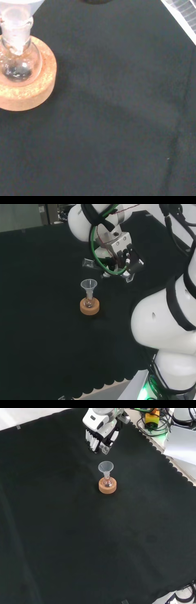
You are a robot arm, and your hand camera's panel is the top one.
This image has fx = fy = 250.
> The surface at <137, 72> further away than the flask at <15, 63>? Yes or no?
yes
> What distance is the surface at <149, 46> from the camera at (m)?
Seen from the camera, the surface at <149, 46> lies at a depth of 0.345 metres.
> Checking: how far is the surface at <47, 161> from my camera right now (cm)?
The surface at <47, 161> is at a depth of 24.4 centimetres.
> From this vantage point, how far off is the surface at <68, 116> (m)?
The surface at <68, 116> is at a depth of 0.271 metres.
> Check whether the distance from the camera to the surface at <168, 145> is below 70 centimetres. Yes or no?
yes
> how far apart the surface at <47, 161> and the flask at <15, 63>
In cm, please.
The segment joining the surface at <47, 161> and the flask at <15, 63> has a length of 10.0 centimetres.
